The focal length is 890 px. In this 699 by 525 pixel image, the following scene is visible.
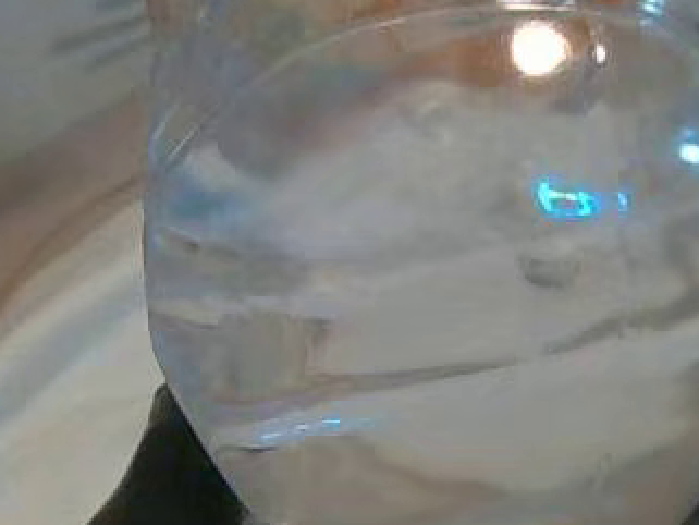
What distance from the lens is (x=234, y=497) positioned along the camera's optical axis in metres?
0.070

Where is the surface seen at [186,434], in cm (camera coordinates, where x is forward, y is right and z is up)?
(7.5, -1.4, -1.5)

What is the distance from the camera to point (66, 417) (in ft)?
1.329

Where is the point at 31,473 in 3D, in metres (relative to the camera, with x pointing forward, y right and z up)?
(0.366, -0.132, -0.088)

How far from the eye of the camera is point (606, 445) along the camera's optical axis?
0.066 m

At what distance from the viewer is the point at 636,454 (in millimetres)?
66

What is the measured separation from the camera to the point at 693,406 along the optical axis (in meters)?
0.068

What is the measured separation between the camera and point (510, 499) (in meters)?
0.064

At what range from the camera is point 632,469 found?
6.6 centimetres

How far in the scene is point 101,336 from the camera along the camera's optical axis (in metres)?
0.475

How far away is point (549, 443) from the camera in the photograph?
0.065 metres
